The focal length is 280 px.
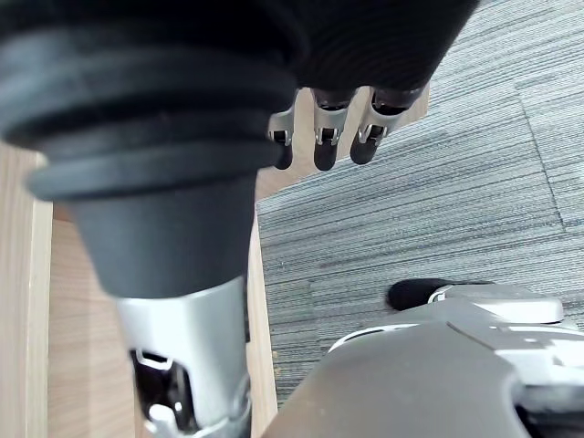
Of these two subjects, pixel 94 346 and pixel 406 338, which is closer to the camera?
pixel 406 338

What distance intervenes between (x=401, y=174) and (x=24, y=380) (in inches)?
25.09

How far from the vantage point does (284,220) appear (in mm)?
682

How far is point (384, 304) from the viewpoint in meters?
0.556

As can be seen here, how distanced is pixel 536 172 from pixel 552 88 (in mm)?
171

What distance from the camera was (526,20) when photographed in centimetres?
53.6

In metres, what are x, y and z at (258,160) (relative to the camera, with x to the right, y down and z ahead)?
(-0.006, -0.016, 0.062)

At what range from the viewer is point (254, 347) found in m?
0.609

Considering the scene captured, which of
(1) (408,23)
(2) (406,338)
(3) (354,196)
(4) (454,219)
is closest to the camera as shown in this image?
(1) (408,23)

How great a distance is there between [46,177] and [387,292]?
584 mm

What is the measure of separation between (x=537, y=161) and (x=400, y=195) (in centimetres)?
23.7

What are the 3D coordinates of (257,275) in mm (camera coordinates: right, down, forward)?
(-63, 111, 666)

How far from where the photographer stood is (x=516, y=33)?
0.539m

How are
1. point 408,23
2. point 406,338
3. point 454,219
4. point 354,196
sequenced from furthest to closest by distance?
point 354,196 → point 454,219 → point 406,338 → point 408,23

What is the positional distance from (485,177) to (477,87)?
7.62 inches

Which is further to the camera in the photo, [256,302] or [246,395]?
[256,302]

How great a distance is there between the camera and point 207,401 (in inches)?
2.39

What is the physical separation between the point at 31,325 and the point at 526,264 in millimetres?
683

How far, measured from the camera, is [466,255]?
0.512 m

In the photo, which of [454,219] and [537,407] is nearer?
[537,407]

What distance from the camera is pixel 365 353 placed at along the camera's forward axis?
94 mm

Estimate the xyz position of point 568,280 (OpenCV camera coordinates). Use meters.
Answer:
(0.474, 0.085, 0.446)

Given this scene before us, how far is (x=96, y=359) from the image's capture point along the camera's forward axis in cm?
31.1
